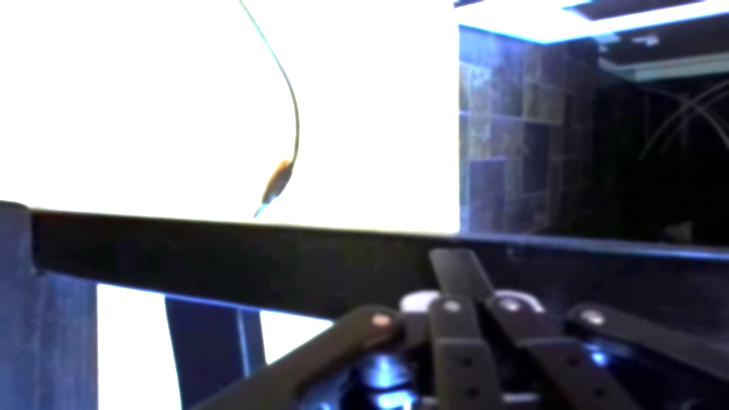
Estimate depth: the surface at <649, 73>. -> 4.34 meters.
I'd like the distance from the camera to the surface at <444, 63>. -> 1.49 meters.
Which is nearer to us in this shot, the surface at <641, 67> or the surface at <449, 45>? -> The surface at <449, 45>.
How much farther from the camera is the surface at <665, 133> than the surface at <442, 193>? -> 3.09 meters.
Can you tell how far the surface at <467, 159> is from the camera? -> 1.66 meters.
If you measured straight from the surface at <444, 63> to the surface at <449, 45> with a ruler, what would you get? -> 0.06 meters.
